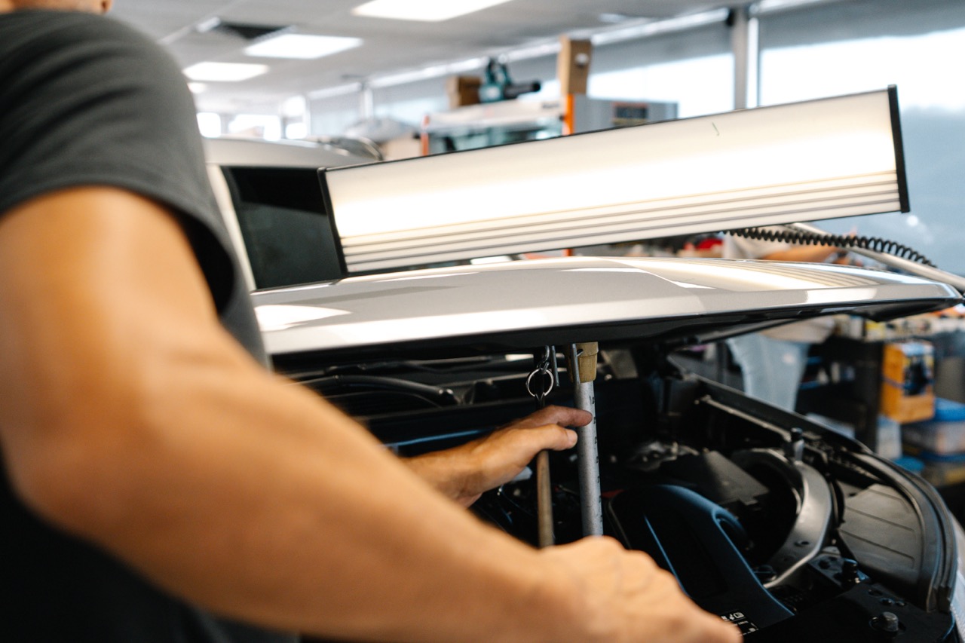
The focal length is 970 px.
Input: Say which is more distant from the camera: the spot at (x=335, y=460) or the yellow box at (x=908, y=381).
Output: yellow box at (x=908, y=381)
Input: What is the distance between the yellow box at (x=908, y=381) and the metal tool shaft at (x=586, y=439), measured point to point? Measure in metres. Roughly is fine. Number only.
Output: 3.0
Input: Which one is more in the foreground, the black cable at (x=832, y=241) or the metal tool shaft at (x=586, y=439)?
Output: metal tool shaft
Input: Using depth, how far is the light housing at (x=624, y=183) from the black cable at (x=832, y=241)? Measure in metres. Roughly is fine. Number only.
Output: 0.6
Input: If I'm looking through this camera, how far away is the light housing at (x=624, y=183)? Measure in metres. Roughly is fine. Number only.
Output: 1.3
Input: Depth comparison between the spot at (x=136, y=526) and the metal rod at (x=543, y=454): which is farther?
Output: metal rod at (x=543, y=454)
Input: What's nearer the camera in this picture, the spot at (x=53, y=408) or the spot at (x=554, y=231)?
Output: spot at (x=53, y=408)
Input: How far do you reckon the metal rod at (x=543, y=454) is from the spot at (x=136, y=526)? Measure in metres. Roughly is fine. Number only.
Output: 0.7
